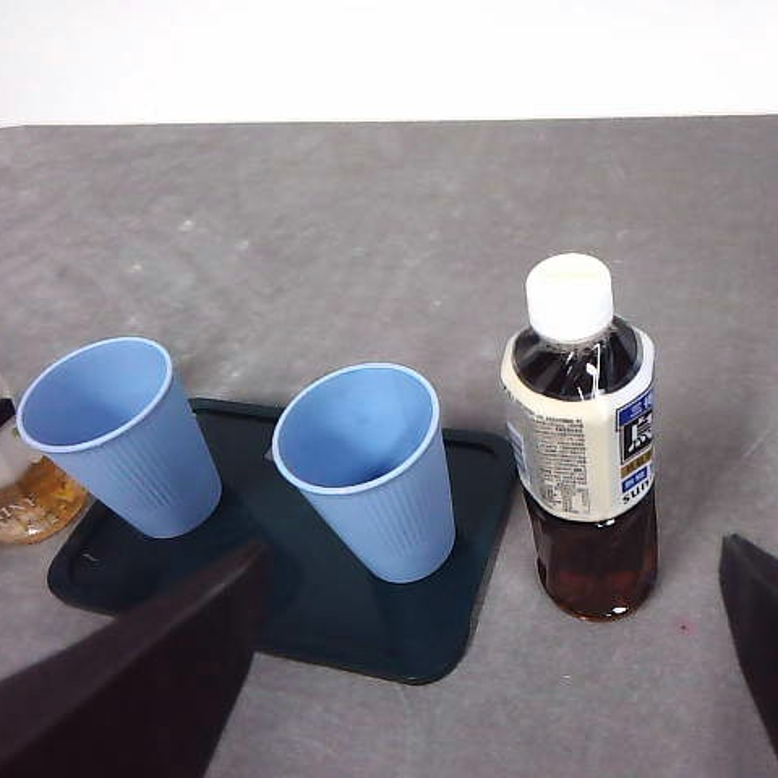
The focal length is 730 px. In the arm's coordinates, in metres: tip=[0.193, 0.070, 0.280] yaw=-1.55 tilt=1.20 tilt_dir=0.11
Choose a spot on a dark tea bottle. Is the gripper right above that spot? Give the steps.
Dark tea bottle: at (587, 464)
Going straight down, the gripper lands: below the image
Error right in the image ~ 0.012 m
Error up in the image ~ 0.119 m
Image right, in the arm's axes = (cos(yaw), sin(yaw)) = (cos(-1.55), sin(-1.55)) = (0.021, -1.000)
Image up, in the arm's axes = (-sin(yaw), cos(yaw)) = (1.000, 0.021)
Move = error right * image right + error up * image up = 0.012 * (0.021, -1.000) + 0.119 * (1.000, 0.021) = (0.119, -0.010) m
Goal = tip + move = (0.193, 0.070) + (0.119, -0.010) = (0.312, 0.060) m
Distance to move = sqrt(0.119**2 + (-0.010)**2) = 0.119 m
Lined up (within 0.02 m)? 0.119 >= 0.02, so no
